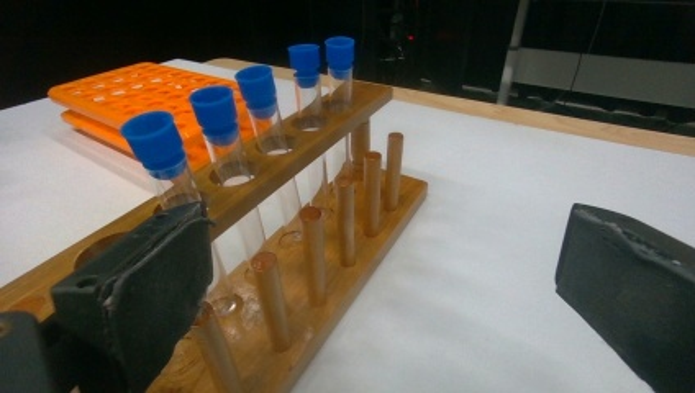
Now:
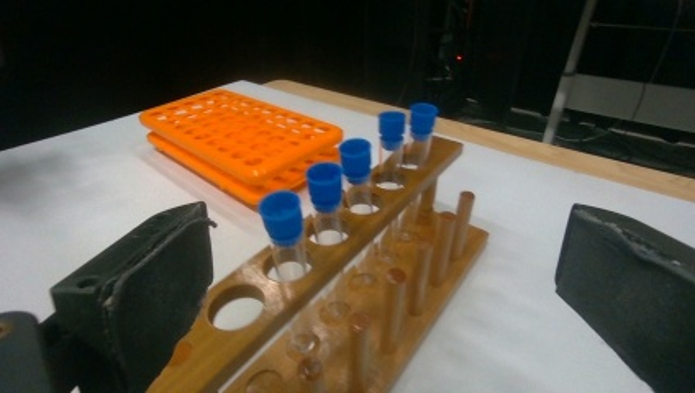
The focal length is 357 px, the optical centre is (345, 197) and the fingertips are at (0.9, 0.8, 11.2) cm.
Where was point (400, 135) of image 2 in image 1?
[315, 70]
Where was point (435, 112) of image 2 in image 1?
[352, 42]
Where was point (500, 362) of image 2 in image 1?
[440, 306]
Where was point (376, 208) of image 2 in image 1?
[291, 150]
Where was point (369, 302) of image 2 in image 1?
[299, 258]
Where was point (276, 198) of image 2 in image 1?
[146, 119]
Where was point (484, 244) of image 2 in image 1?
[423, 195]
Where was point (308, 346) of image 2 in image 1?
[230, 307]
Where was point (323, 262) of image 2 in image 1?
[224, 202]
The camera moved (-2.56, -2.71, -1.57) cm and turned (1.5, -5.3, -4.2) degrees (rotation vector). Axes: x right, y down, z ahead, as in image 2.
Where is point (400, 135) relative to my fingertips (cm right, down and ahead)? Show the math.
Match in image 1: (315, 70)
Lens distortion: small
Without the rotation = (315, 70) rotated by (-1.5, 5.3, 4.2) degrees = (357, 80)
Parallax in y = 80 - 135 = -55 px
Pixels from centre = 80 - 197 = -117 px
Depth = (focal length · move down - pixels from centre · move ahead) / parallax = (357 · (-2.71) - (-117) · (-1.57)) / (-55) = (-967.47 - 183.69) / (-55) = -1151.16 / (-55) = 20.9 cm
Right of the camera = (x - centre x) · depth / focal length = (400 - 345) · 20.9 / 357 = 3.2 cm
Down from the camera = (y - centre y) · depth / focal length = (135 - 197) · 20.9 / 357 = -3.6 cm
From the fingertips = (right, down, depth) - fingertips = (3.2, -3.6, 20.9) - (0.9, 0.8, 11.2) = (2.3, -4.4, 9.7) cm
Between the fingers? no
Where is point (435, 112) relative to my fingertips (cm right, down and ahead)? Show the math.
Match in image 1: (352, 42)
Lens distortion: small
Without the rotation = (352, 42) rotated by (-1.5, 5.3, 4.2) degrees = (396, 54)
Parallax in y = 54 - 112 = -58 px
Pixels from centre = 54 - 197 = -143 px
Depth = (focal length · move down - pixels from centre · move ahead) / parallax = (357 · (-2.71) - (-143) · (-1.57)) / (-58) = (-967.47 - 224.51) / (-58) = -1191.98 / (-58) = 20.6 cm
Right of the camera = (x - centre x) · depth / focal length = (435 - 345) · 20.6 / 357 = 5.2 cm
Down from the camera = (y - centre y) · depth / focal length = (112 - 197) · 20.6 / 357 = -4.9 cm
From the fingertips = (right, down, depth) - fingertips = (5.2, -4.9, 20.6) - (0.9, 0.8, 11.2) = (4.3, -5.7, 9.4) cm
Between the fingers? no
